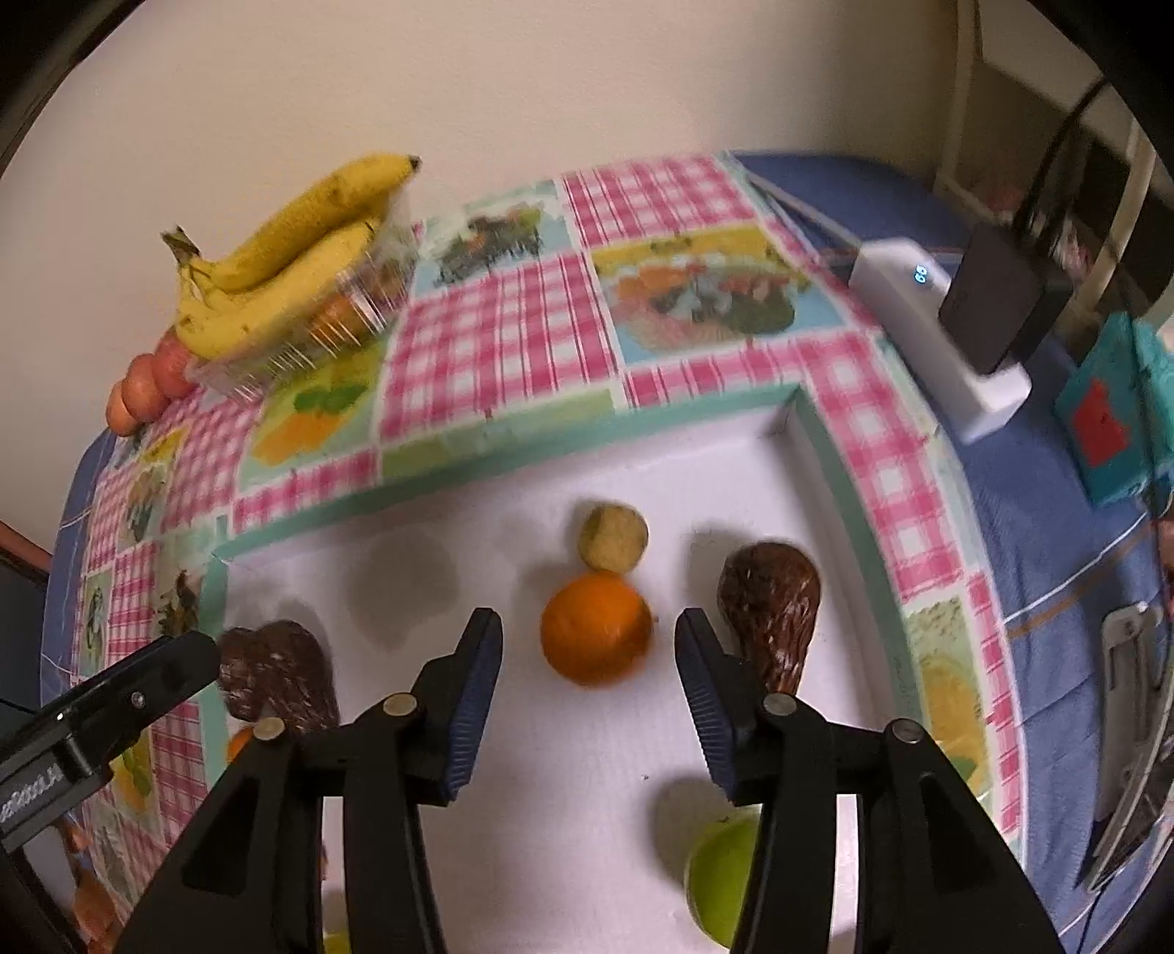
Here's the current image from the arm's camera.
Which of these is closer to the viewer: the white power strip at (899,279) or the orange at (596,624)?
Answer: The orange.
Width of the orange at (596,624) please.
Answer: Approx. 35 millimetres.
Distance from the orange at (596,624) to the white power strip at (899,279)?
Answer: Approx. 221 millimetres.
